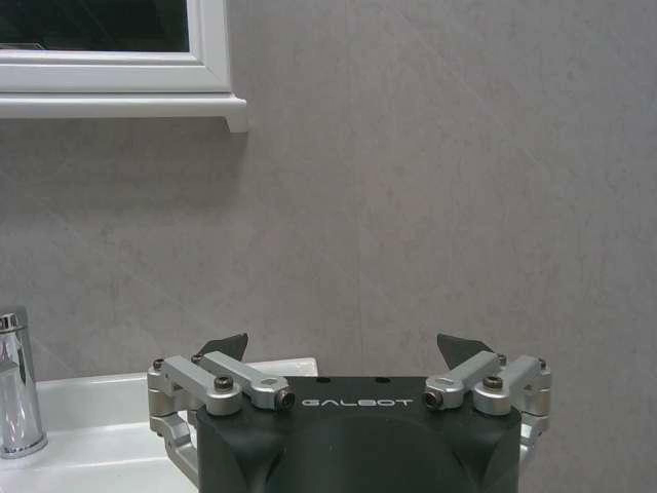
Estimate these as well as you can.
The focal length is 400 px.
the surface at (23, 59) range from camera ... 18.5 in
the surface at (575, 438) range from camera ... 28.4 in
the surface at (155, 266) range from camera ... 23.9 in
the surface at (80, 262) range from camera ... 23.2 in
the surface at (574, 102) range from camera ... 27.0 in
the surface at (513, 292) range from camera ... 27.2 in
